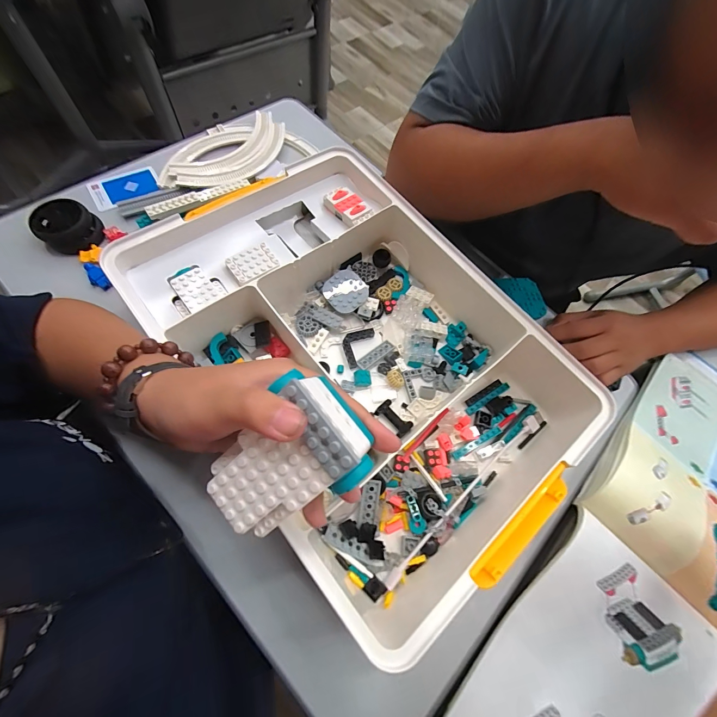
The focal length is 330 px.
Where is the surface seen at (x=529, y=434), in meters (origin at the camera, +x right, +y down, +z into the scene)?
(0.187, 0.084, 0.360)

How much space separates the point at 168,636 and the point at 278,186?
40.5 cm

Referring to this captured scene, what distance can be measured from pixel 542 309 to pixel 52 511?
1.697ft

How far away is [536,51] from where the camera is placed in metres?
0.347

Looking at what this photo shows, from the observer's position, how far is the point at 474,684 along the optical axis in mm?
283

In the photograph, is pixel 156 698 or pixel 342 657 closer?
pixel 156 698

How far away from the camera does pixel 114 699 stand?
154 mm

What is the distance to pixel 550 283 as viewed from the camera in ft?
1.855

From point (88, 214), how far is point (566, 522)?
2.112 ft

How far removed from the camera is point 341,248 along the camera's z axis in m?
0.373

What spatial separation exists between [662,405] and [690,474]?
0.261 ft

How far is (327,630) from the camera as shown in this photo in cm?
29.0

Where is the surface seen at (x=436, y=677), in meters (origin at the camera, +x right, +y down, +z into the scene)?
(0.067, 0.274, 0.283)

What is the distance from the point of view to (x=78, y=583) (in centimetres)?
17.8

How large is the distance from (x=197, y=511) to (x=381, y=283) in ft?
1.034

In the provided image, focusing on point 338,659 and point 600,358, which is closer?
point 338,659

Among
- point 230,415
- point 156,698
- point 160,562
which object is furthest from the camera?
point 160,562

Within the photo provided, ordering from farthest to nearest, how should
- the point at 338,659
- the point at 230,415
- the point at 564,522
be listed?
1. the point at 564,522
2. the point at 338,659
3. the point at 230,415

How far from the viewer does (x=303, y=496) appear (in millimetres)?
155

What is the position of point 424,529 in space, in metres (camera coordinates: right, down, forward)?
(0.061, 0.158, 0.305)

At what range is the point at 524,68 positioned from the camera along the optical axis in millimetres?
357

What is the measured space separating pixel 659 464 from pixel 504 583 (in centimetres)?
21.5

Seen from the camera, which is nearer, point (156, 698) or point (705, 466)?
point (156, 698)
